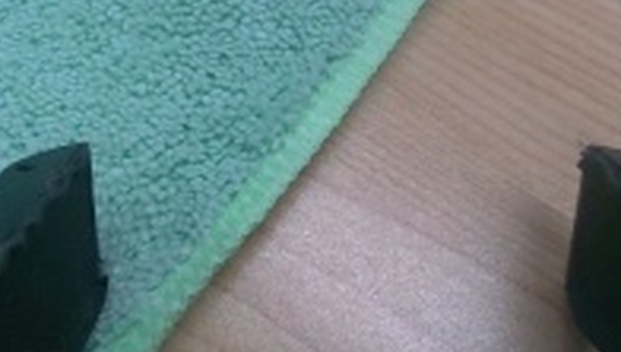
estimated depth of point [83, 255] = 84 millimetres
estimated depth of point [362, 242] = 110 millimetres
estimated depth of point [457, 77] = 121 millimetres
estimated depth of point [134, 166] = 98 millimetres
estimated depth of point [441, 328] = 105 millimetres
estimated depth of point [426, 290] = 107 millimetres
